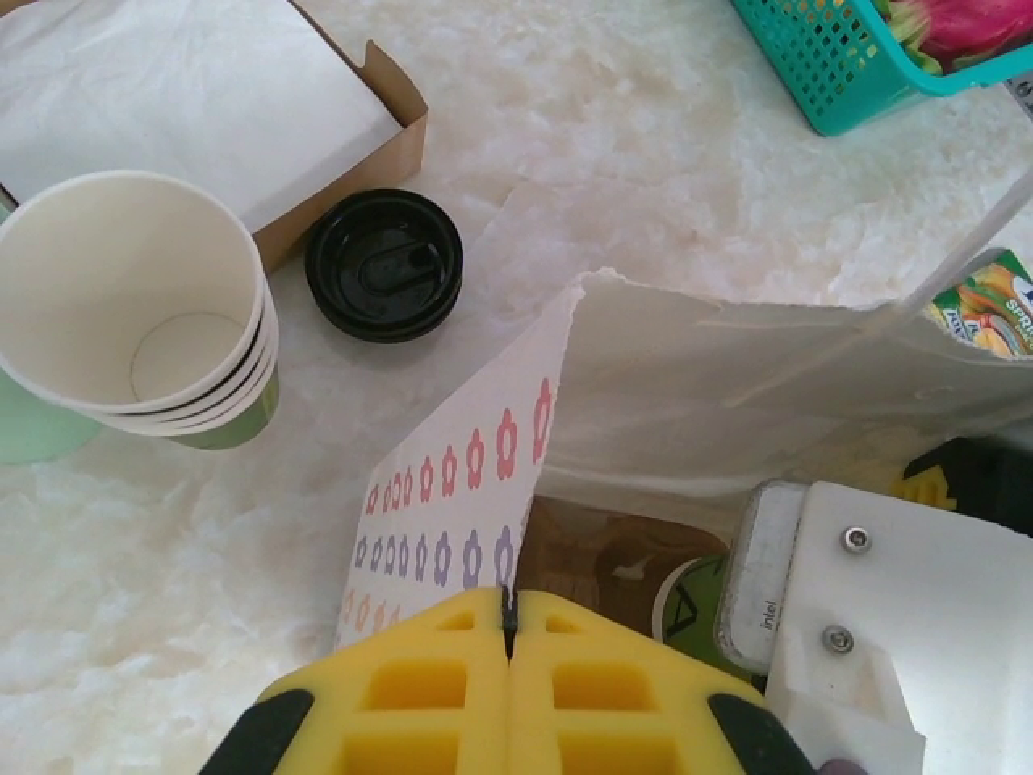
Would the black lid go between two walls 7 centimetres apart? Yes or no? no
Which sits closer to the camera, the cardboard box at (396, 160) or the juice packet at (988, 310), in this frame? the cardboard box
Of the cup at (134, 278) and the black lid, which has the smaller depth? the cup
